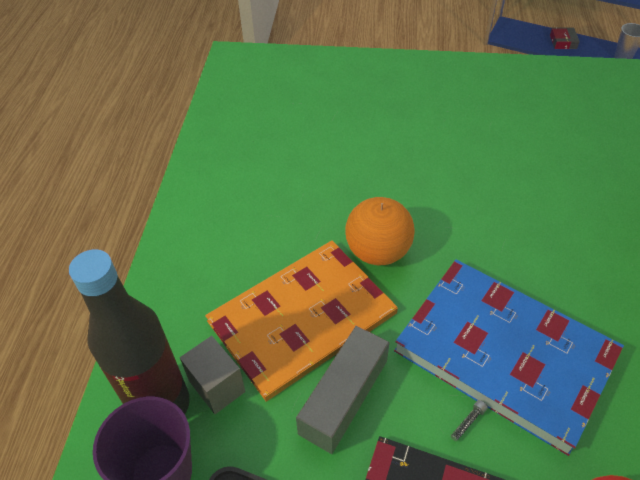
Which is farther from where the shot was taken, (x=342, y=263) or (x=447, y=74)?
(x=447, y=74)

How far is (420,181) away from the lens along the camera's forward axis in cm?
82.0

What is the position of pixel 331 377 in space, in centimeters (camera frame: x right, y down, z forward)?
(1.1, 13.2, 59.8)

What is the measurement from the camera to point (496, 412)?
2.021 feet

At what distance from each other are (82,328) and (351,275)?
92.7 centimetres

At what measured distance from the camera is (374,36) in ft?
6.991

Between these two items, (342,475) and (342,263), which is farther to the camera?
(342,263)

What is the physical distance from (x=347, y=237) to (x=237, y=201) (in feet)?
0.565

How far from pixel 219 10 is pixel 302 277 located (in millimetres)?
1805

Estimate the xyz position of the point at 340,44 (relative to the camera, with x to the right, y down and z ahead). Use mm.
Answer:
(69, -659, 2105)

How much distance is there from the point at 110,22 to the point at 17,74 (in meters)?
0.383

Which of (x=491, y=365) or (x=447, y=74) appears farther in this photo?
(x=447, y=74)

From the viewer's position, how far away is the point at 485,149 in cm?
85.6

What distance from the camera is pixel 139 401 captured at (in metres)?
0.549

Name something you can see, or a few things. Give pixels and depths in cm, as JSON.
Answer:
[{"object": "bolt", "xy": [469, 419], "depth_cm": 60.3}, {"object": "block", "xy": [213, 374], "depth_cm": 59.4}]

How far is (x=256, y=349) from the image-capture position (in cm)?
65.3

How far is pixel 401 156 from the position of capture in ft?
2.789

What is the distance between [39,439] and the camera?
1257mm
